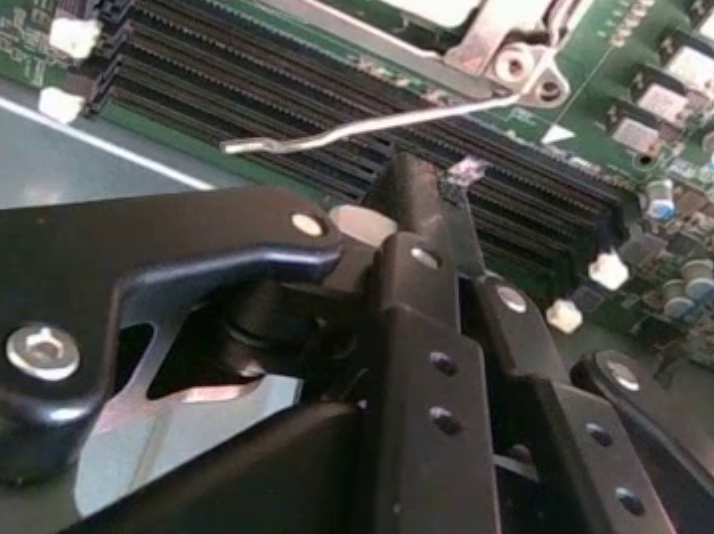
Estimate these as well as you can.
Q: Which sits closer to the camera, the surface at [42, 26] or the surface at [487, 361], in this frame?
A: That would be the surface at [487, 361].
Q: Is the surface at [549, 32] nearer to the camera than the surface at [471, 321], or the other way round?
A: The surface at [471, 321] is closer to the camera.
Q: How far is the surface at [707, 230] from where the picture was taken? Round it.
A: The camera is 21 centimetres from the surface at [707, 230].
